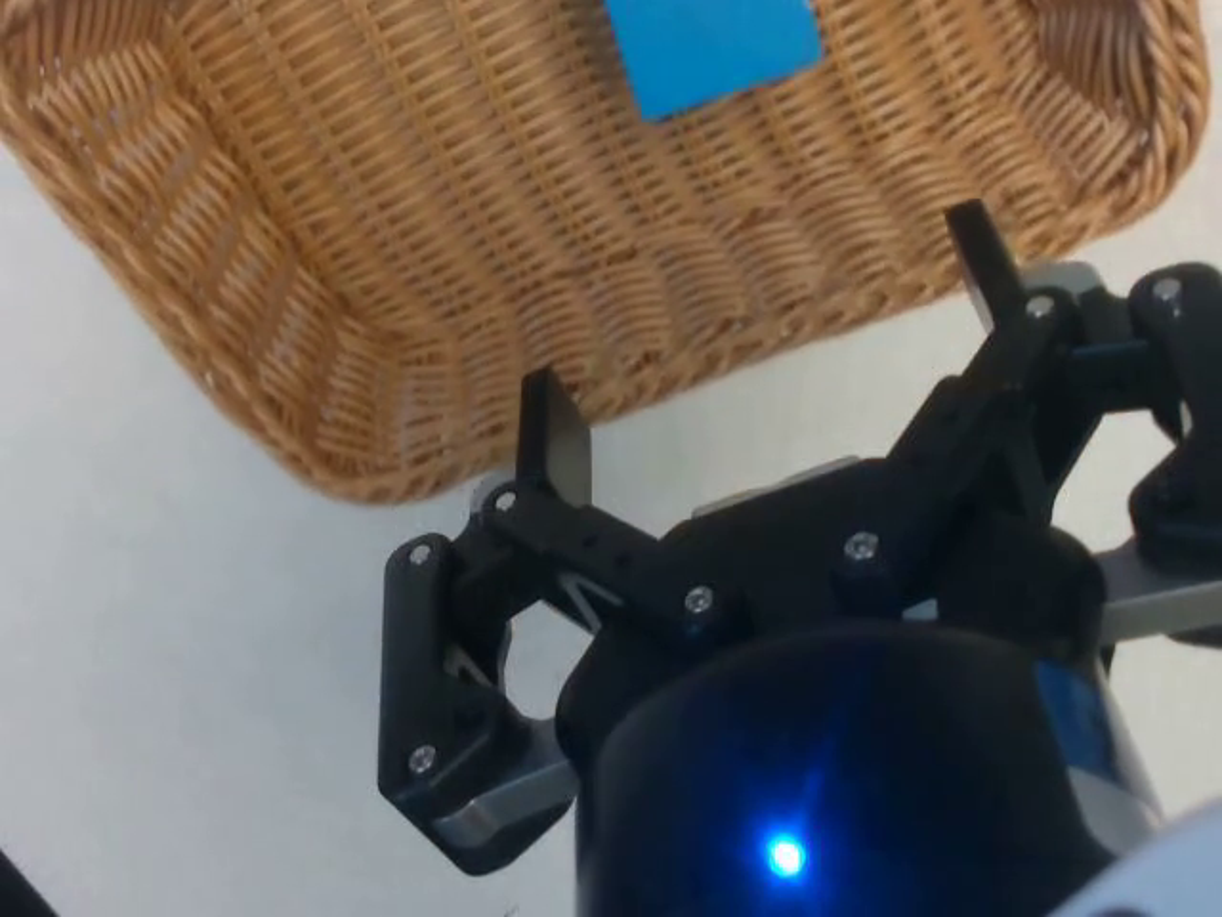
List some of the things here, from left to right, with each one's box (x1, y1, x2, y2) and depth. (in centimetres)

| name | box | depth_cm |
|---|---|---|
| brown wicker basket | [0, 0, 1209, 501] | 38.3 |
| blue block | [605, 0, 821, 120] | 30.1 |

